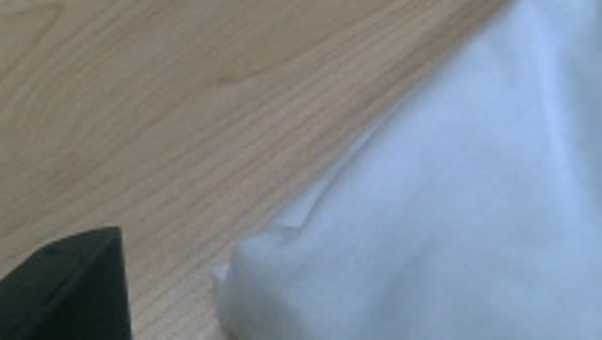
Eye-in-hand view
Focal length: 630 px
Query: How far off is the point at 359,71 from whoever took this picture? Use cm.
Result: 17.6
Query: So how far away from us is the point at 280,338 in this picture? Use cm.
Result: 14.0
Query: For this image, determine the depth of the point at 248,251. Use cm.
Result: 14.7
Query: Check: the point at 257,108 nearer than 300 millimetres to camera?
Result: Yes
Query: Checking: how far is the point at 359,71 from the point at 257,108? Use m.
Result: 0.030
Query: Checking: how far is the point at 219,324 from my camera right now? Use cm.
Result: 14.3
